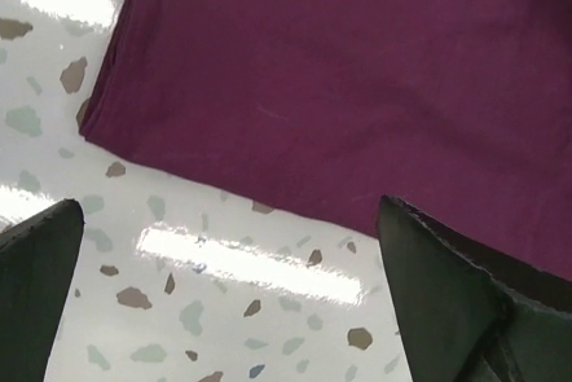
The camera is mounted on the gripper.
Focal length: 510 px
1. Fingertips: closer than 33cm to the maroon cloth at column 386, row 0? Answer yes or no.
Yes
